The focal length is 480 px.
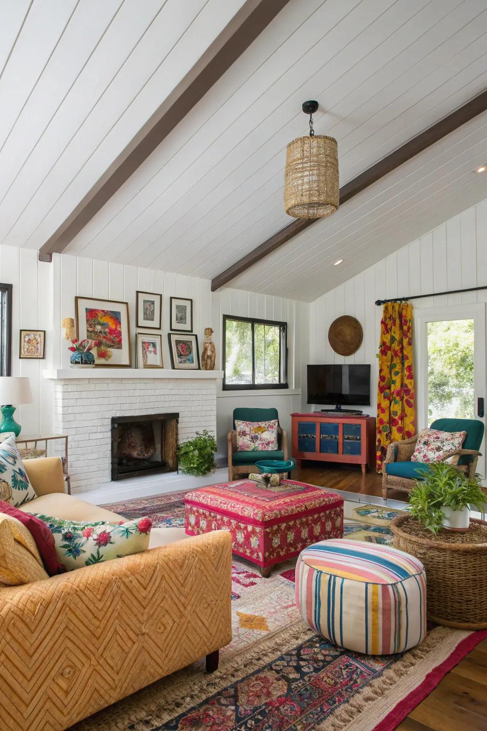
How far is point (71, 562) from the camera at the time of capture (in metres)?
1.67

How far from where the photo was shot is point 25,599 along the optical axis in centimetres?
140

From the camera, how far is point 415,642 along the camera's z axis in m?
2.13

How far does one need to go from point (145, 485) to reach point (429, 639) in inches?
129

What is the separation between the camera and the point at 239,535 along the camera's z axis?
3.03 meters

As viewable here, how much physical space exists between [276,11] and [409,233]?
149 inches

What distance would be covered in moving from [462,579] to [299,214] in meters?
2.58

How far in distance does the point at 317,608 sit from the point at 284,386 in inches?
187

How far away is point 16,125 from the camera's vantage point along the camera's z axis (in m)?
3.15

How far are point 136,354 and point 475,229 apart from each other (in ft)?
13.5

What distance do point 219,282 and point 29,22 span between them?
11.3ft

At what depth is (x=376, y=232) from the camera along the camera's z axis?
18.6ft

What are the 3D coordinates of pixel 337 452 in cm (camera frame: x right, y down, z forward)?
(122, 113, 621)

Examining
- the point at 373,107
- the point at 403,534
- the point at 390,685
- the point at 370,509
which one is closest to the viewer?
the point at 390,685

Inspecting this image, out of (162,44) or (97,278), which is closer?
(162,44)

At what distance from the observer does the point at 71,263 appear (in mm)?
4643

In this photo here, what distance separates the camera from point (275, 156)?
13.0 feet

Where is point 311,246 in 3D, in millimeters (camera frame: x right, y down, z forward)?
(800, -1392, 5600)

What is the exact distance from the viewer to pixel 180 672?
6.51 feet

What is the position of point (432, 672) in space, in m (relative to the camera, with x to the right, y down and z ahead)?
(0.79, 1.27, 1.99)

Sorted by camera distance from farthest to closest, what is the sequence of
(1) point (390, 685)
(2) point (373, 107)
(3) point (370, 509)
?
(3) point (370, 509)
(2) point (373, 107)
(1) point (390, 685)

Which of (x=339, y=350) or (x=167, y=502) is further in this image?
(x=339, y=350)
